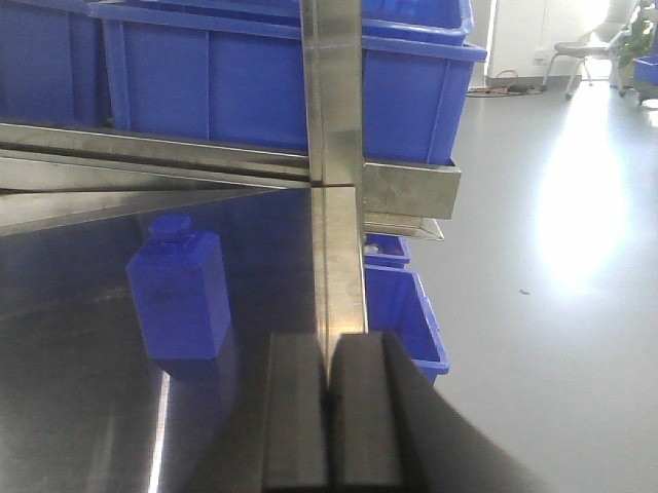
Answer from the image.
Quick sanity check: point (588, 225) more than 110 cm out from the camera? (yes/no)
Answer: yes
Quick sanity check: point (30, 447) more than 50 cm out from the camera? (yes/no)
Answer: no
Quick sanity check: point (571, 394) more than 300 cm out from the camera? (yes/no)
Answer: no
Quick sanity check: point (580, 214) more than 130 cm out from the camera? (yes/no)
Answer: yes
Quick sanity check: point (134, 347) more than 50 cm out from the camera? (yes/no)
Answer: no
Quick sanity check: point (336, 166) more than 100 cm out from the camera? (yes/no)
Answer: no
